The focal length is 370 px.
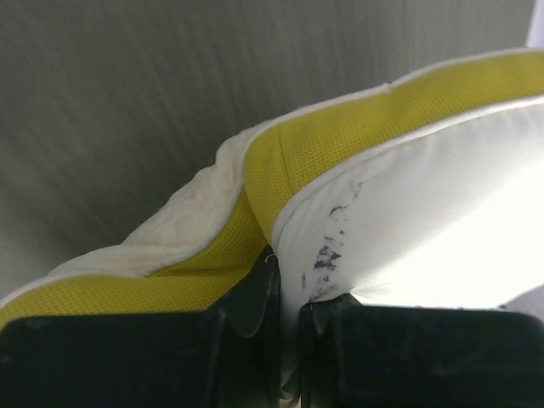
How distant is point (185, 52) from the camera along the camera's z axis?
0.232 m

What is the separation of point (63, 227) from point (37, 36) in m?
0.112

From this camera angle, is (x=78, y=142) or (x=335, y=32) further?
(x=335, y=32)

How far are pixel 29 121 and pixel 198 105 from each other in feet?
0.318

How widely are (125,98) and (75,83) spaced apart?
0.027 metres

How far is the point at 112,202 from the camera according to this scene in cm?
25.1

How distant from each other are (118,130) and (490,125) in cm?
20.7

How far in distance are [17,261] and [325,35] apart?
0.263 m

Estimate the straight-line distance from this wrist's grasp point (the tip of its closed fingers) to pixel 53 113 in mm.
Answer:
155

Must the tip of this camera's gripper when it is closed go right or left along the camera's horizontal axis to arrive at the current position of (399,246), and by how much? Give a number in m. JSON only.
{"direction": "right", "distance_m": 0.027}

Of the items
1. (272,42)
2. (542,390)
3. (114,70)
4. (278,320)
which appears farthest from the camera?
(272,42)

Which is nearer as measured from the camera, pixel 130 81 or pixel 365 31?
pixel 130 81

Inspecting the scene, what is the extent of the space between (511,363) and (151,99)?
239 mm

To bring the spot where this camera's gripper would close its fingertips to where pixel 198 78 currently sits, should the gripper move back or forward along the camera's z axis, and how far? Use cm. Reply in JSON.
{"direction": "forward", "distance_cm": 9.5}

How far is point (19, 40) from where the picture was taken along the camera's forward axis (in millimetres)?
185

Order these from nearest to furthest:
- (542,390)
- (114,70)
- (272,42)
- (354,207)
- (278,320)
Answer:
(542,390), (278,320), (354,207), (114,70), (272,42)

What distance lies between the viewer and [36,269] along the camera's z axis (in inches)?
9.55

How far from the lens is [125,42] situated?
21.1 centimetres

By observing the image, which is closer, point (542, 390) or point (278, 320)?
point (542, 390)

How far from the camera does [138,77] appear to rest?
0.733 feet

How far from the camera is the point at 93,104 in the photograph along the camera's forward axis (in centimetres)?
21.7

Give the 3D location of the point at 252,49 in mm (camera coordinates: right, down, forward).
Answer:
(-13, -107, 255)

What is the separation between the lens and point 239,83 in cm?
26.2

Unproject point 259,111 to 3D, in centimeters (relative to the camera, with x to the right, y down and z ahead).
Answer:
(-0.9, -7.1, 28.3)

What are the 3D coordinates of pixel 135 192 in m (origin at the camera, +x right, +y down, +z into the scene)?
(-0.093, -0.008, 0.257)

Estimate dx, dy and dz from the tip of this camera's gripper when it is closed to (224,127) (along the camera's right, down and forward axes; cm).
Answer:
(-4.1, -7.5, 12.3)

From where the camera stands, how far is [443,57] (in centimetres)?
38.1
